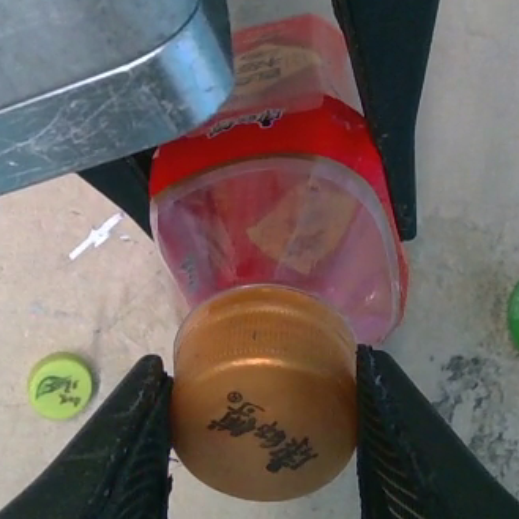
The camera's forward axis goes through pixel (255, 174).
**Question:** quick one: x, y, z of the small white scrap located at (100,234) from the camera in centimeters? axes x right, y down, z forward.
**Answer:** [-7.9, 3.0, 31.2]

